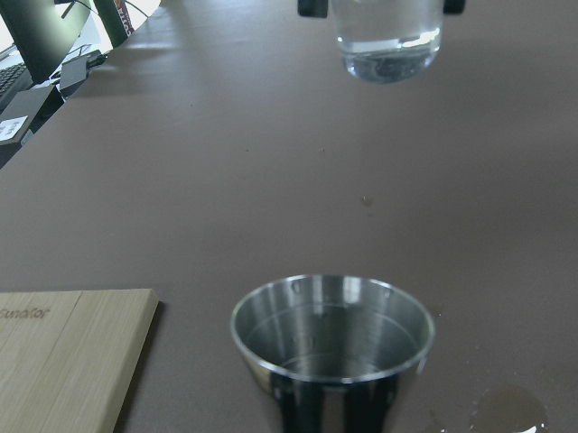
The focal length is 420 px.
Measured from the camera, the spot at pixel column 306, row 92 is 616 millimeters away.
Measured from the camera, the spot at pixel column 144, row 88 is 706 millimeters away.
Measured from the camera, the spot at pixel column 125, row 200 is 479 millimeters away.
